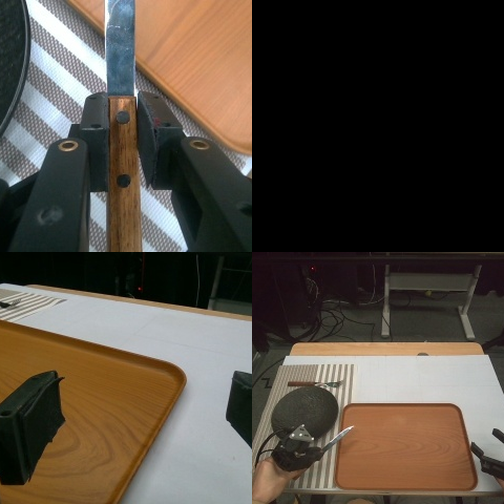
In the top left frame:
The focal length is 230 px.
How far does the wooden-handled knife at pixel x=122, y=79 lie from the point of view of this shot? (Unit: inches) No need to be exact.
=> I'd say 5 inches.
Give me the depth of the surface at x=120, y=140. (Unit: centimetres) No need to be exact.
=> I'd say 11 centimetres.
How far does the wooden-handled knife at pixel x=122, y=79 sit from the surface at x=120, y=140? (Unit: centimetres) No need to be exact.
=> 3 centimetres
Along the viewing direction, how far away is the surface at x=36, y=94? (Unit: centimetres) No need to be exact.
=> Looks like 16 centimetres.
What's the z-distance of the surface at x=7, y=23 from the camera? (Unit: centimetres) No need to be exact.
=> Close to 15 centimetres.
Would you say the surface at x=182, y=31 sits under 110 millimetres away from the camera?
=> No
